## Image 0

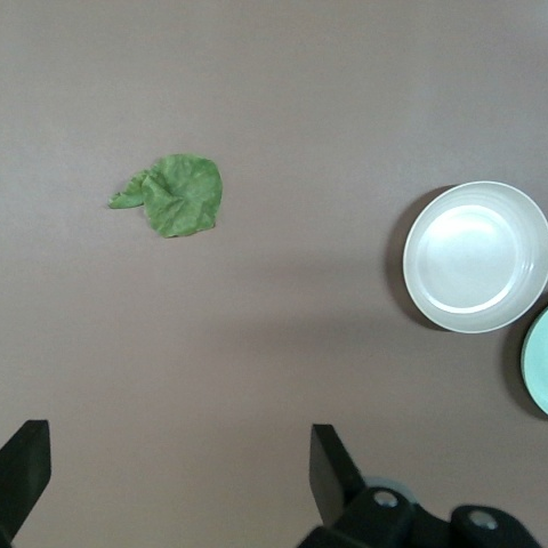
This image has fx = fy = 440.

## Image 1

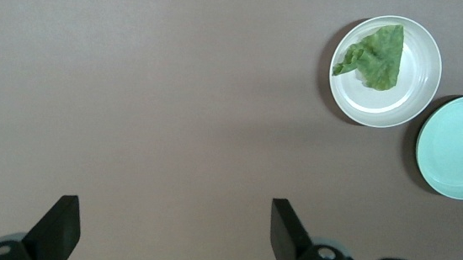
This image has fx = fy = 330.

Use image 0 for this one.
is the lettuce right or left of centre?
Left
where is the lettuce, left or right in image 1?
Right
